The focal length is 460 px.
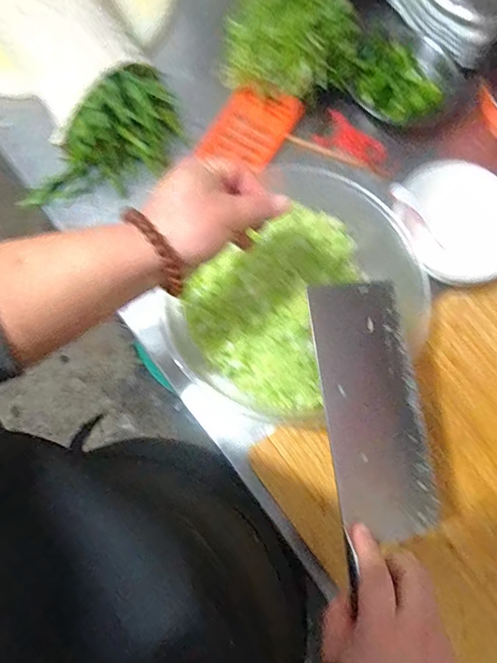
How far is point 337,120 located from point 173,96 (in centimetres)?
24.0

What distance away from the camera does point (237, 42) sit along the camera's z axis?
2.101ft

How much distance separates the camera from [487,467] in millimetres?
534

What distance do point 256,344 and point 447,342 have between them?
0.255 metres

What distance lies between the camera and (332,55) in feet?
2.089

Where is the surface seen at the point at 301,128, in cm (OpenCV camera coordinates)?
(7.9, -29.6, 67.9)

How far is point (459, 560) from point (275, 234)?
1.426ft

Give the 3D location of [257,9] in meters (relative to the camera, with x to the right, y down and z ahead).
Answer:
(0.013, -0.432, 0.636)

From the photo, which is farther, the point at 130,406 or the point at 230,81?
the point at 130,406

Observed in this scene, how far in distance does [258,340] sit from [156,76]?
1.362ft

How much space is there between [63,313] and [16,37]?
57.3cm

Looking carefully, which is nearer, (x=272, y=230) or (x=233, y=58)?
(x=272, y=230)

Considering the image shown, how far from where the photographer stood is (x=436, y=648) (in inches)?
11.83

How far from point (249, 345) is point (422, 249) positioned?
26.8 centimetres

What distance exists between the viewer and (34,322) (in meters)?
0.337

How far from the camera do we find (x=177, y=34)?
0.733 metres

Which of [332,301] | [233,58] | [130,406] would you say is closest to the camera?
[332,301]

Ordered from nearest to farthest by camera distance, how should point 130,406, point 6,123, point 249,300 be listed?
1. point 249,300
2. point 6,123
3. point 130,406

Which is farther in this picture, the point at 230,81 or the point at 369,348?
the point at 230,81

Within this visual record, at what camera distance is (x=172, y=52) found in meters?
0.729

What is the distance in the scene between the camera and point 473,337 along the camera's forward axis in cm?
58.0

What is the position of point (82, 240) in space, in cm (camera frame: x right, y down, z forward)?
(-12.2, -6.6, 34.4)

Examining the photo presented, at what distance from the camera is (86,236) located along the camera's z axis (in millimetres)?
346
